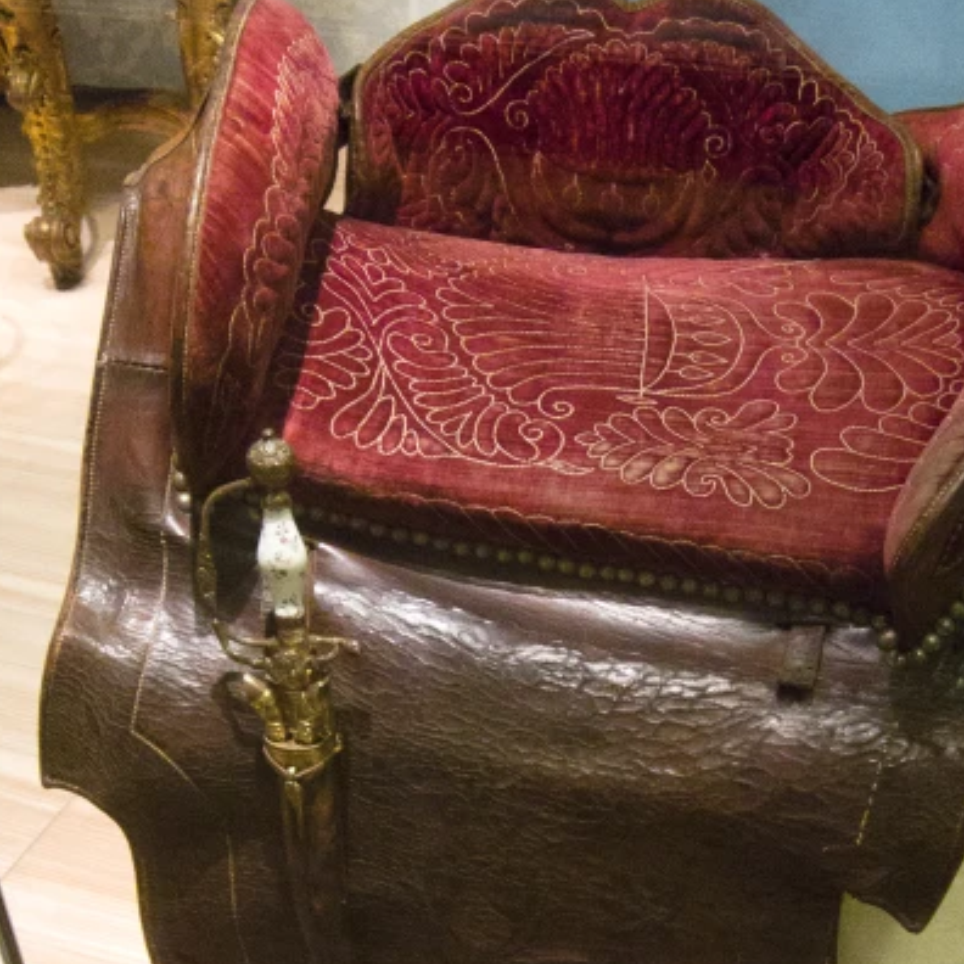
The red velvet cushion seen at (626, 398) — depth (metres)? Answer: 1.421 metres or so.
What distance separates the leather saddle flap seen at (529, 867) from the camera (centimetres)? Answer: It's 131.6 centimetres away.
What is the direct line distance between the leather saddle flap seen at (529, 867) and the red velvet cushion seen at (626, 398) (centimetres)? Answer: Roughly 29.0 centimetres.
